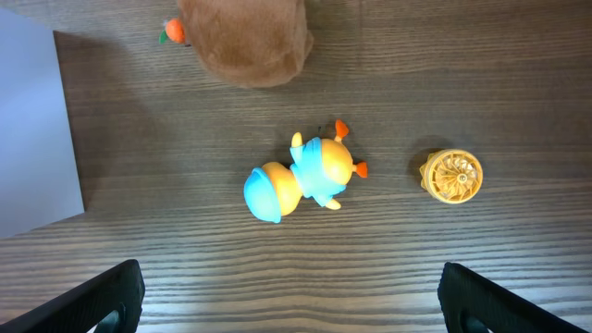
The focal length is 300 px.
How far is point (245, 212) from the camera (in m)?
0.309
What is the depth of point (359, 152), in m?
0.300
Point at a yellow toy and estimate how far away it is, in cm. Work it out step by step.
Position in the image: (450, 171)
Endpoints: (422, 177), (482, 177)
Apparent size = 482 − 422 = 60 px
Real size ≈ 5.4 cm
Depth = focal length × real size / apparent size = 300 × 5.4 / 60 = 27.0 cm
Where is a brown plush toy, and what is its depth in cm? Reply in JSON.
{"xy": [247, 35], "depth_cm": 21.1}
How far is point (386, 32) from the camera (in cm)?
29.1
